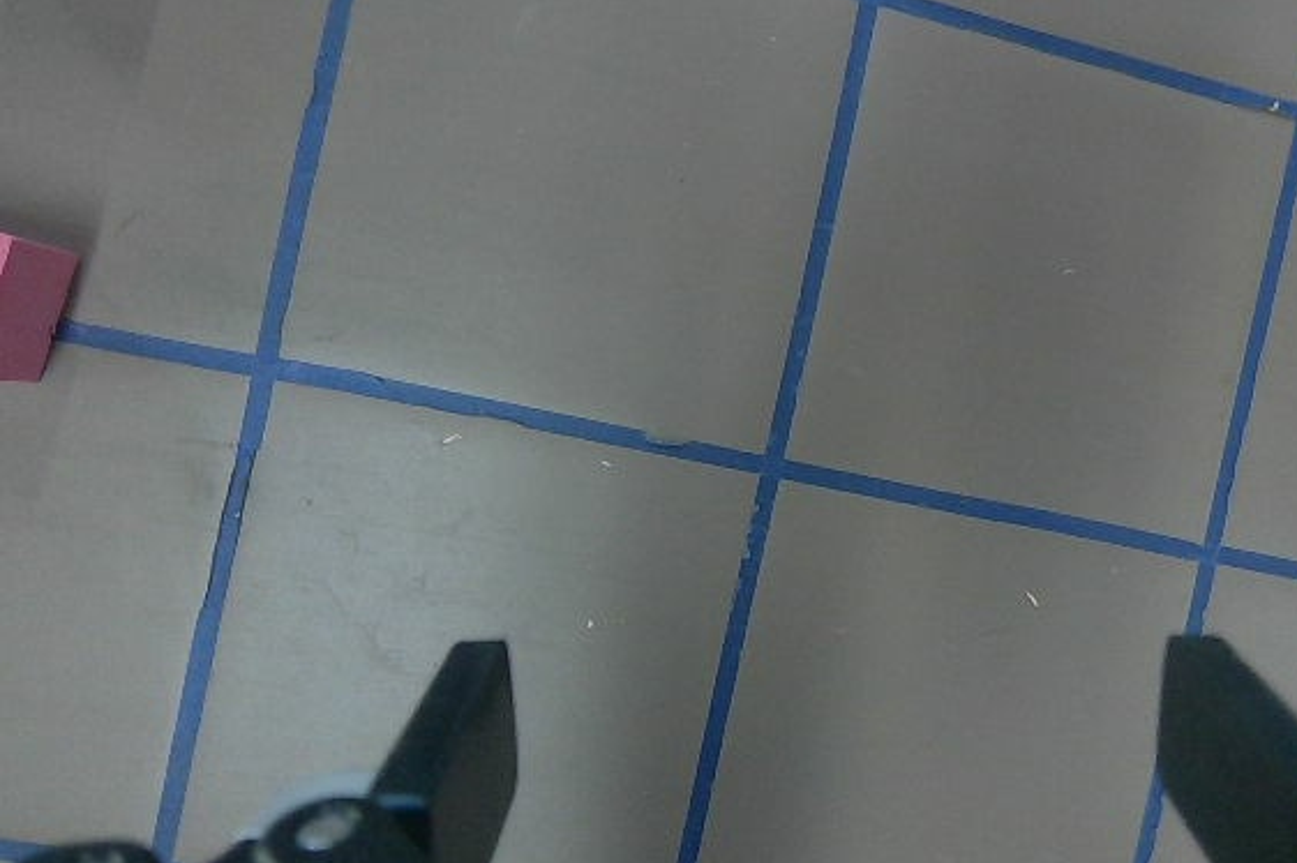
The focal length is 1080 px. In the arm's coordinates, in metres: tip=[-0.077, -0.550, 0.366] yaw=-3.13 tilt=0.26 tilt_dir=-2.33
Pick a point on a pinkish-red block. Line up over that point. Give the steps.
Pinkish-red block: at (38, 271)
Spot straight below the gripper: (660, 469)
Error right in the image ~ -0.258 m
Error up in the image ~ 0.091 m
Image right, in the arm's axes = (cos(yaw), sin(yaw)) = (cos(-3.13), sin(-3.13)) = (-1.000, -0.012)
Image up, in the arm's axes = (-sin(yaw), cos(yaw)) = (0.012, -1.000)
Move = error right * image right + error up * image up = -0.258 * (-1.000, -0.012) + 0.091 * (0.012, -1.000) = (0.259, -0.088) m
Goal = tip + move = (-0.077, -0.550) + (0.259, -0.088) = (0.182, -0.638) m
Length of the move = sqrt(0.259**2 + (-0.088)**2) = 0.274 m
Lined up already (within 0.02 m)? 0.274 >= 0.02, so no
